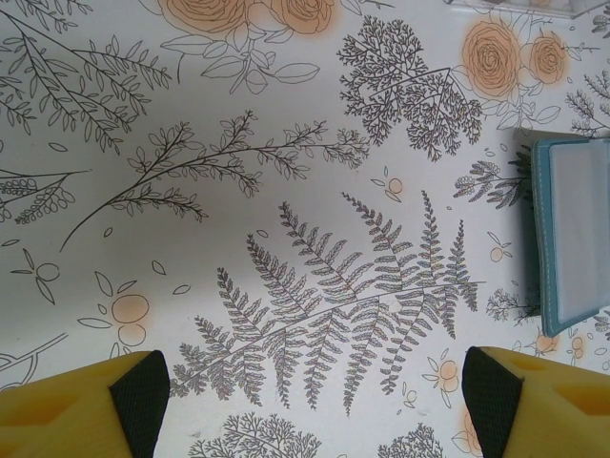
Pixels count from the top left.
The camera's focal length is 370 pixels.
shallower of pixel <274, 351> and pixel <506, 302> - pixel <274, 351>
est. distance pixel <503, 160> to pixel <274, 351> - 156 mm
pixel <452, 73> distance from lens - 187 mm
